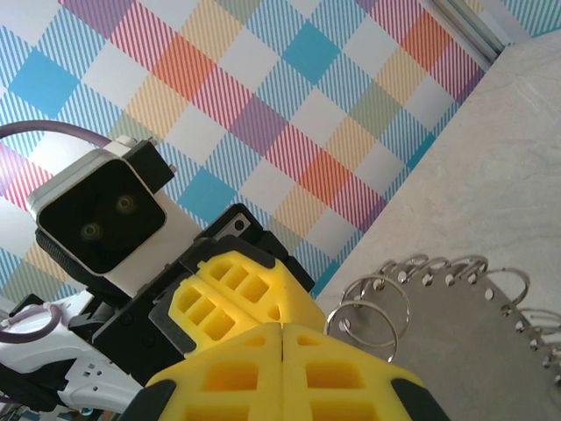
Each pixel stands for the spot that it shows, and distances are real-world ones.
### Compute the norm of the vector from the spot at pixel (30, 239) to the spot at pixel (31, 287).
Close to 9.9 cm.

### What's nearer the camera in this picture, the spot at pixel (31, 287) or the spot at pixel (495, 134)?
Should be the spot at pixel (495, 134).

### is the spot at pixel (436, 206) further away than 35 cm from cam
Yes

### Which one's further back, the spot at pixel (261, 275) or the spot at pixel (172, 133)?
Probably the spot at pixel (172, 133).

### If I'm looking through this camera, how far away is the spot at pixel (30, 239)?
The depth is 65.6 cm.

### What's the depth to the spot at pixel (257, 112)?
Maybe 67.7 cm.

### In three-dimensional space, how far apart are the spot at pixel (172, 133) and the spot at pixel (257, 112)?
Estimated: 16.9 cm.

